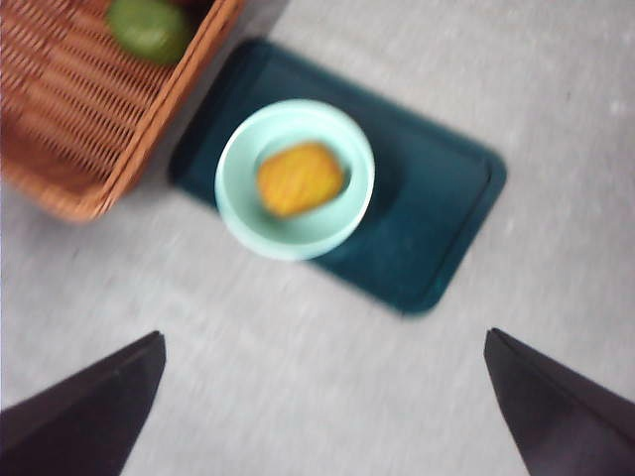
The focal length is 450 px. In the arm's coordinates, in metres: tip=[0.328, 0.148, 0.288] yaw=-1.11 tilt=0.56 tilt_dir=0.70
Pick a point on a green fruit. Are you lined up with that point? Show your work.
Green fruit: pixel (151, 29)
Spot straight below the gripper: (368, 324)
Gap right in the picture ≈ -0.172 m
Gap up in the picture ≈ 0.234 m
Picture right, in the arm's axes = (cos(yaw), sin(yaw)) = (cos(-1.11), sin(-1.11)) = (0.445, -0.896)
Picture up, in the arm's axes = (-sin(yaw), cos(yaw)) = (0.896, 0.445)
Move = gap right × picture right + gap up × picture up = -0.172 × (0.445, -0.896) + 0.234 × (0.896, 0.445) = (0.133, 0.258) m
Target = tip + move = (0.328, 0.148) + (0.133, 0.258) = (0.461, 0.406) m
Length of the move = √(0.133² + 0.258²) = 0.290 m
Lined up (within 0.02 m)? 0.290 ≥ 0.02, so no
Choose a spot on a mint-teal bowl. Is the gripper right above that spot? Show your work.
Mint-teal bowl: pixel (283, 124)
Spot straight below the gripper: (368, 324)
Gap right in the picture ≈ -0.066 m
Gap up in the picture ≈ 0.158 m
Picture right, in the arm's axes = (cos(yaw), sin(yaw)) = (cos(-1.11), sin(-1.11)) = (0.445, -0.896)
Picture up, in the arm's axes = (-sin(yaw), cos(yaw)) = (0.896, 0.445)
Move = gap right × picture right + gap up × picture up = -0.066 × (0.445, -0.896) + 0.158 × (0.896, 0.445) = (0.112, 0.129) m
Target = tip + move = (0.328, 0.148) + (0.112, 0.129) = (0.440, 0.277) m
Length of the move = √(0.112² + 0.129²) = 0.171 m
Lined up (within 0.02 m)? 0.171 ≥ 0.02, so no
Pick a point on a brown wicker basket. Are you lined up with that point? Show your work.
Brown wicker basket: pixel (86, 108)
Spot straight below the gripper: (368, 324)
Gap right in the picture ≈ -0.257 m
Gap up in the picture ≈ 0.191 m
Picture right, in the arm's axes = (cos(yaw), sin(yaw)) = (cos(-1.11), sin(-1.11)) = (0.445, -0.896)
Picture up, in the arm's axes = (-sin(yaw), cos(yaw)) = (0.896, 0.445)
Move = gap right × picture right + gap up × picture up = -0.257 × (0.445, -0.896) + 0.191 × (0.896, 0.445) = (0.057, 0.315) m
Target = tip + move = (0.328, 0.148) + (0.057, 0.315) = (0.385, 0.463) m
Length of the move = √(0.057² + 0.315²) = 0.320 m
Lined up (within 0.02 m)? 0.320 ≥ 0.02, so no
